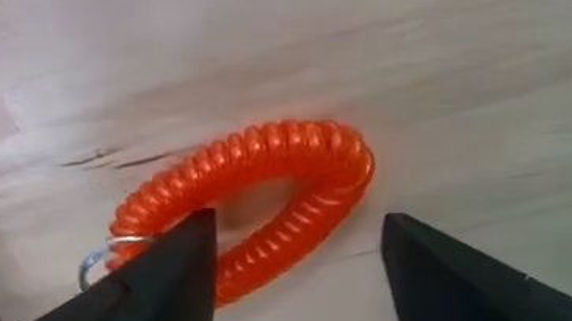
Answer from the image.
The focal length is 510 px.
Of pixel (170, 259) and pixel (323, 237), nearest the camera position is pixel (170, 259).
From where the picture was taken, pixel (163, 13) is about 9 centimetres away.
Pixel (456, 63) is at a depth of 9 centimetres.
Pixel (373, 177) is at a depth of 10 centimetres.
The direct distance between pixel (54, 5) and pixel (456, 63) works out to 8 centimetres.
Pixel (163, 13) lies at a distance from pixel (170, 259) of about 5 centimetres.
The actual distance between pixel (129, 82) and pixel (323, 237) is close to 5 centimetres.
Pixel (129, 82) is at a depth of 10 centimetres.
